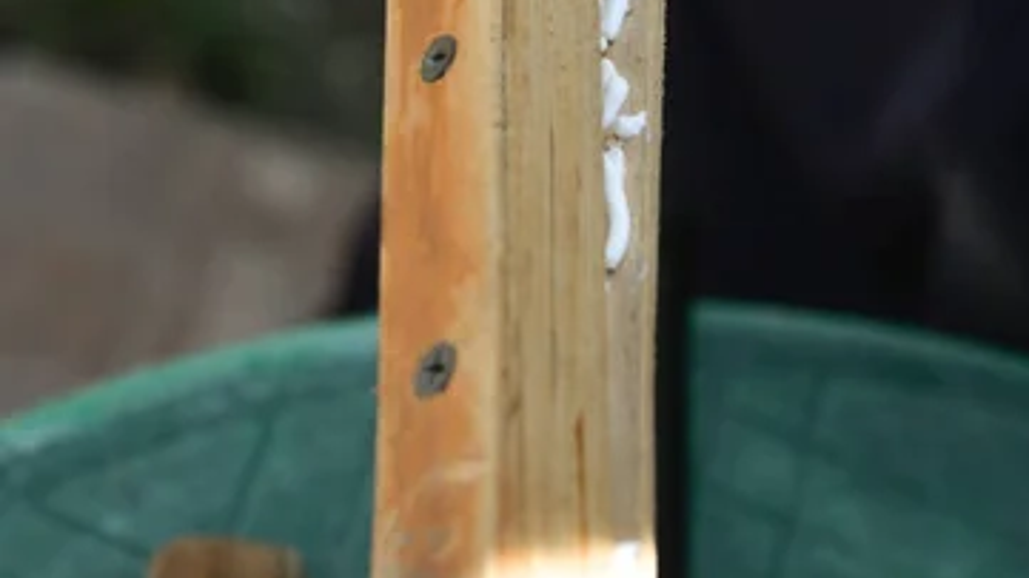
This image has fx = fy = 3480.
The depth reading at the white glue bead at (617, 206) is 75.8 cm.
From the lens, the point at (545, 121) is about 73.7 cm away.
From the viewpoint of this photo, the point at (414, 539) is 68.9 cm away.
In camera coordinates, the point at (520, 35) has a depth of 74.3 cm.
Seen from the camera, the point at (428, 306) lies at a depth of 72.0 cm.
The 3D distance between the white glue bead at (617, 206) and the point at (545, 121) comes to 3.2 cm.
